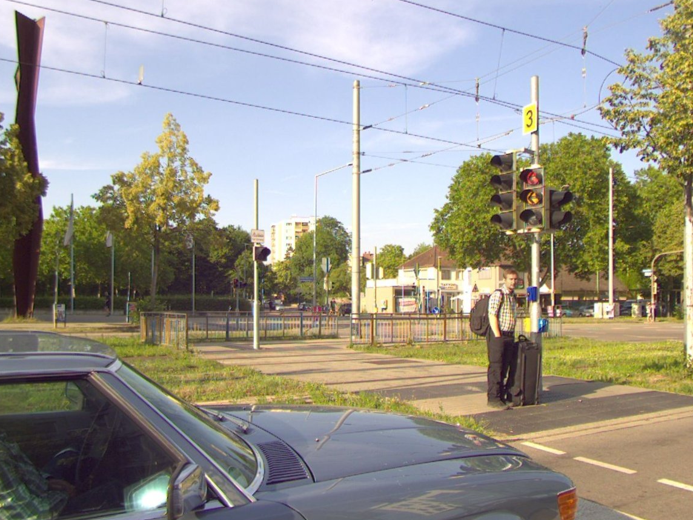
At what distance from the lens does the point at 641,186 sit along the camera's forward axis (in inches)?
2836

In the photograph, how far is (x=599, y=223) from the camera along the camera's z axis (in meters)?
56.6

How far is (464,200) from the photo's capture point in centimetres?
5479

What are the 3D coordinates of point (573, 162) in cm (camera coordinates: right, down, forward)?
(1944, -808, 5436)

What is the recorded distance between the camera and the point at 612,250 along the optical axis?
59407 millimetres

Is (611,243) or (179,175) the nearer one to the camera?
(179,175)

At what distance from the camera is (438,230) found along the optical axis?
196 feet

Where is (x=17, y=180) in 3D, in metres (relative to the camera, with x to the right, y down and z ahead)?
(-14.08, -3.28, 24.41)

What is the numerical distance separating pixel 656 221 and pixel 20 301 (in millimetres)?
53031

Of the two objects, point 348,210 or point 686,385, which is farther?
point 348,210

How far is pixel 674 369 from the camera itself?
10827 millimetres

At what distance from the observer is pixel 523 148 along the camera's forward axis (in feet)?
29.0

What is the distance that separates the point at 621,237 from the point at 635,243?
146 inches

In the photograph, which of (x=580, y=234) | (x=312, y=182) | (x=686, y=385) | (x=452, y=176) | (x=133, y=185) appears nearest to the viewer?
(x=686, y=385)

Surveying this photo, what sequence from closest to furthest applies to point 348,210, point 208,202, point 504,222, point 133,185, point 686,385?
point 504,222 < point 686,385 < point 348,210 < point 133,185 < point 208,202

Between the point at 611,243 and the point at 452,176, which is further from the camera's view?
the point at 452,176

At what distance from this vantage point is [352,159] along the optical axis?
22.1 meters

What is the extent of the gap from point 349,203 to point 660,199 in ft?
200

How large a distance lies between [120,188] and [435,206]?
36570 mm

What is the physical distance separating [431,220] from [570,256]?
12.9 metres

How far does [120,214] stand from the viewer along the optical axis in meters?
30.7

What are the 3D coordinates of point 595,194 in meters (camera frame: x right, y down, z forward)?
(21.57, -5.43, 55.07)

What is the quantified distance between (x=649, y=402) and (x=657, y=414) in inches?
29.4
